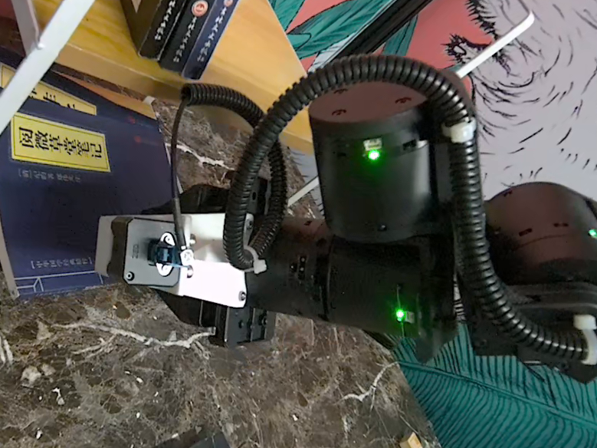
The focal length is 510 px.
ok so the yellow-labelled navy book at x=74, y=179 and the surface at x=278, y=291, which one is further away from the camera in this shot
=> yellow-labelled navy book at x=74, y=179
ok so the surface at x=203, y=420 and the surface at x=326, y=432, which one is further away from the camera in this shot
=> surface at x=326, y=432
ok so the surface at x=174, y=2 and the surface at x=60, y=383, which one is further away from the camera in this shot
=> surface at x=60, y=383
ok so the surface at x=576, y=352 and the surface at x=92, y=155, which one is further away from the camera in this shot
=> surface at x=92, y=155
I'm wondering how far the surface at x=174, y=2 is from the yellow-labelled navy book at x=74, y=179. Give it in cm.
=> 16.4
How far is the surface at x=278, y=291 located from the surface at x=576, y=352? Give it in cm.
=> 14.3
